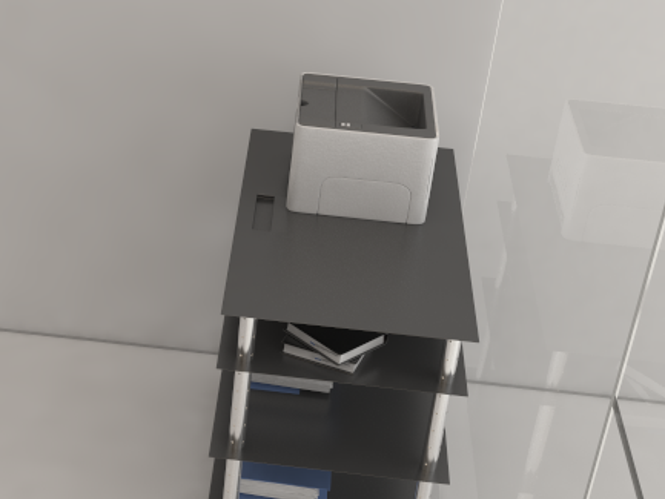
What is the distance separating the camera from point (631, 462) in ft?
6.49

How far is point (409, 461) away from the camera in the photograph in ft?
10.7

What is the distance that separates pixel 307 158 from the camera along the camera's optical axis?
132 inches

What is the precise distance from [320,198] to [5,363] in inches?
52.6

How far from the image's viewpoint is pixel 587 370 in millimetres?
2307

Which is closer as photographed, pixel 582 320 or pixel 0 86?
pixel 582 320

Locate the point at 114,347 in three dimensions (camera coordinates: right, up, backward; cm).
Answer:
(-70, -32, -432)

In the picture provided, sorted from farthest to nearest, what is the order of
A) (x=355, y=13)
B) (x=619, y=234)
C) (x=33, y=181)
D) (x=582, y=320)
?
1. (x=33, y=181)
2. (x=355, y=13)
3. (x=582, y=320)
4. (x=619, y=234)

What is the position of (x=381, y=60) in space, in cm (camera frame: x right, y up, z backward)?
(13, 53, -387)

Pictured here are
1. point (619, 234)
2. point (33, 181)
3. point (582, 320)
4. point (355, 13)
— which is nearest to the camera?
point (619, 234)

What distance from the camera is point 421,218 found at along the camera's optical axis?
3.44 meters

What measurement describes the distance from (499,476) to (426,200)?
2.50 feet

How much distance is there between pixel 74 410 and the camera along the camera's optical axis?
401 centimetres

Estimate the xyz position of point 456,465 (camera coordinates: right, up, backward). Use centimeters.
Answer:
(33, -57, -362)

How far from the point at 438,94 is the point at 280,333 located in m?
1.04

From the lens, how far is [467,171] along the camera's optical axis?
13.2 ft

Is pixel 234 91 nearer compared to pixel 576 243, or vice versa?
pixel 576 243

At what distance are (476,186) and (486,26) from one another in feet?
1.43

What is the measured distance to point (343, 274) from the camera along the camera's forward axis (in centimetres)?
319

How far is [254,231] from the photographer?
10.9 ft

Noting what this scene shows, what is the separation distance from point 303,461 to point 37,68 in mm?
1455

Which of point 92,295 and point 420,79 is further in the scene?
point 92,295

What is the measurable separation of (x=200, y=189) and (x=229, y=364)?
1.10 m
